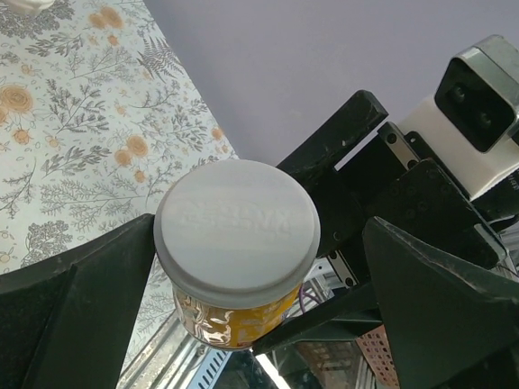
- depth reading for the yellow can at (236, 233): 13.4 cm
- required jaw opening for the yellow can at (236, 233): 6.1 cm
